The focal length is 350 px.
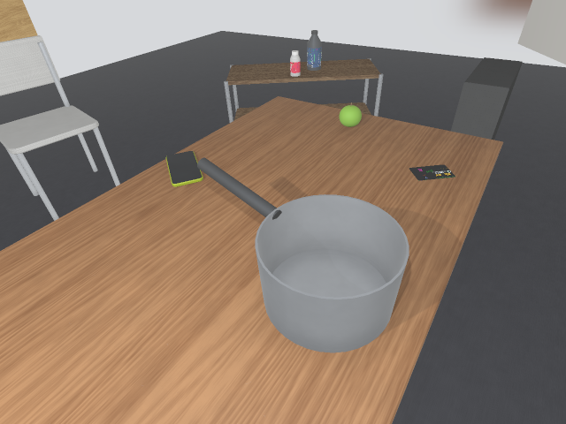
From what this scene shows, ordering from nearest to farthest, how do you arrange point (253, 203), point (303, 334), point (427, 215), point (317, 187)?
point (303, 334)
point (253, 203)
point (427, 215)
point (317, 187)

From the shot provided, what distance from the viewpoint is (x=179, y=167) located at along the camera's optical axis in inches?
32.98

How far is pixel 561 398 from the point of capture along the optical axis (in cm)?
113.2

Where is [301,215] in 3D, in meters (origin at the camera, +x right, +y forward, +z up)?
(0.029, 0.554, -0.006)

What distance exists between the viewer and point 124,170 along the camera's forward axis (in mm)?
2397

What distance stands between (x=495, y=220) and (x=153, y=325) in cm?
186.6

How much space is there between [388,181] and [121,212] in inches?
22.48

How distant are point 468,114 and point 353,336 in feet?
6.60

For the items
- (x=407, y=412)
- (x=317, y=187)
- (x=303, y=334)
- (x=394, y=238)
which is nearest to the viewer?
(x=303, y=334)

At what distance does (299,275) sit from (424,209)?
29.9 cm

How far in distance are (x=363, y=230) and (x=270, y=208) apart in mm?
154

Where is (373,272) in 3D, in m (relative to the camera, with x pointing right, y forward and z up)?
(0.145, 0.558, -0.097)

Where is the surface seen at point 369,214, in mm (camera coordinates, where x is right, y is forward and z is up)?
(130, 527, -3)

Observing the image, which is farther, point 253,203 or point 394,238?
point 253,203

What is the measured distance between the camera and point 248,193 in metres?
0.54

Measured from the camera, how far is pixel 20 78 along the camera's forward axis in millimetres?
1911

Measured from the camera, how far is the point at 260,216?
2.260 ft

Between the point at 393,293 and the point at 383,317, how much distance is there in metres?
0.04

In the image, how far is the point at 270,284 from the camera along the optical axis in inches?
16.98

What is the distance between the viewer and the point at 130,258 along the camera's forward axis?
612 millimetres

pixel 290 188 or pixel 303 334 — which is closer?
pixel 303 334

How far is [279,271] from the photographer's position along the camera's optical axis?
0.57 metres

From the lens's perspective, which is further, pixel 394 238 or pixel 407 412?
pixel 407 412
